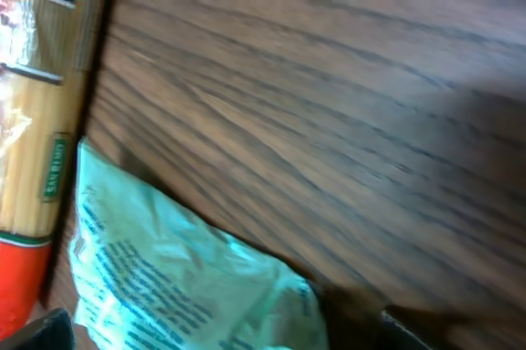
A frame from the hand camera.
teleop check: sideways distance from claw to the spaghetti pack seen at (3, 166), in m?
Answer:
left 0.092 m
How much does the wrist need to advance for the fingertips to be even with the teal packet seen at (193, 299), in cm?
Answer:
approx. 0.8 cm
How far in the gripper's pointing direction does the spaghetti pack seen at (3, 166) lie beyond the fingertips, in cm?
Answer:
approx. 6.9 cm
